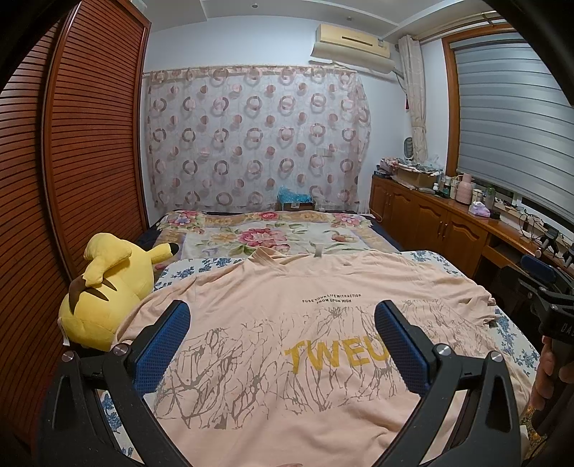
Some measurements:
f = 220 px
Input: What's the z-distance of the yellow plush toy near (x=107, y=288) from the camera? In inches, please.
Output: 16.4 in
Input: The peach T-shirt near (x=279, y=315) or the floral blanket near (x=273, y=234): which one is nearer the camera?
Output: the peach T-shirt
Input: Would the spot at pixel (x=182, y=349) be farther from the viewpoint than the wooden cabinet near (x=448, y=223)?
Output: no
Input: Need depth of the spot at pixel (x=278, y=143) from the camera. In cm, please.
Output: 189.0 cm
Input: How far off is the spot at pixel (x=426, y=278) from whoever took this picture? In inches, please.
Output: 14.6 in
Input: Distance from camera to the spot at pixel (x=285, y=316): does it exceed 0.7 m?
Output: no
